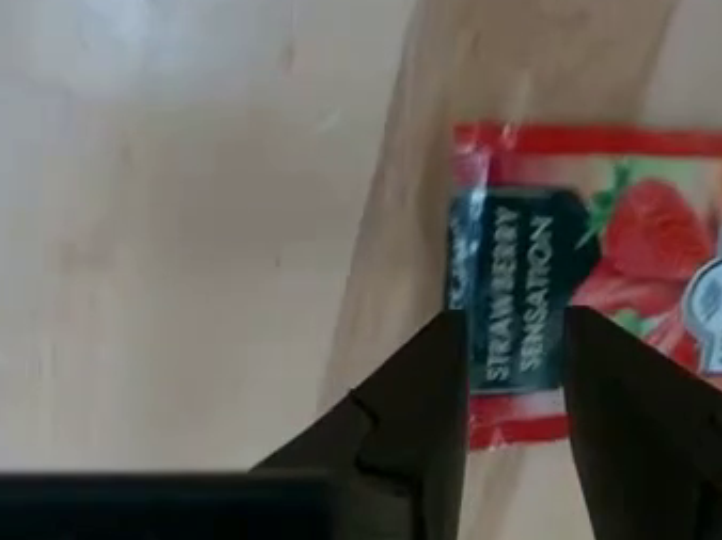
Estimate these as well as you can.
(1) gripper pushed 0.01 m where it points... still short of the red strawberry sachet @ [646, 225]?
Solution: Yes
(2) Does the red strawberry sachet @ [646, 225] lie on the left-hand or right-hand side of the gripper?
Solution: right
